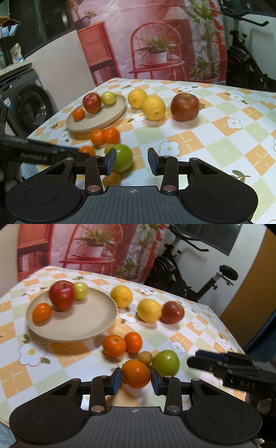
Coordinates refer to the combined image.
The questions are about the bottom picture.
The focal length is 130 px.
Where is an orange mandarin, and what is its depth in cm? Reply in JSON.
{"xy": [136, 373], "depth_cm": 15.0}
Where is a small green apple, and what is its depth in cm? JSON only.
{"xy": [81, 291], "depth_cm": 26.5}
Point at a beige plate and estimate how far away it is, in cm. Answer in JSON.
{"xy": [96, 320], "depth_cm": 25.6}
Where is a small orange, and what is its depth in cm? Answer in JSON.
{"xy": [41, 312], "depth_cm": 18.9}
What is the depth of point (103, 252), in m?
0.765
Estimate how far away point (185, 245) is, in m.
1.181
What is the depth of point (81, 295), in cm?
27.1
